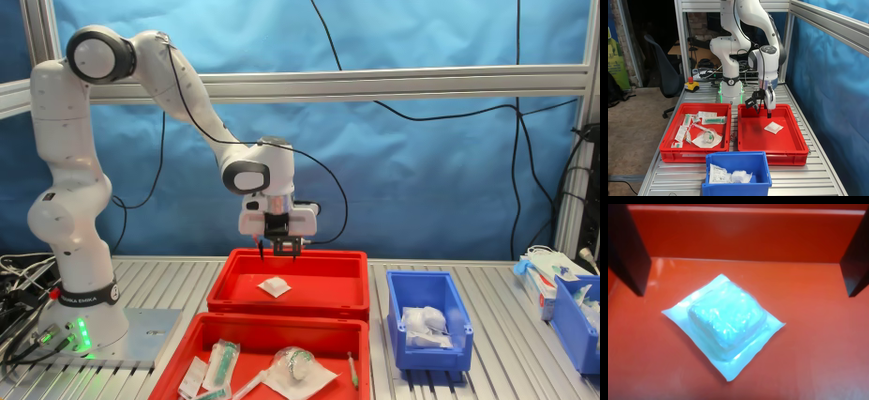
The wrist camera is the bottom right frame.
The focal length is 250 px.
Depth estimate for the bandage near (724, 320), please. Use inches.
It's about 7.4 in away.
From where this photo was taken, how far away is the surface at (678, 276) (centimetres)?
The surface at (678, 276) sits about 25.8 cm away.
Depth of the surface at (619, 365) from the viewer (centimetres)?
20.1 cm, roughly.
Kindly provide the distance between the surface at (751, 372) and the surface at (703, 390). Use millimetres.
Estimated: 39 mm.
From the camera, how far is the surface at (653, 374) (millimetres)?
Its depth is about 197 mm.
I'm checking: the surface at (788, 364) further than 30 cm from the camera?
Nope.
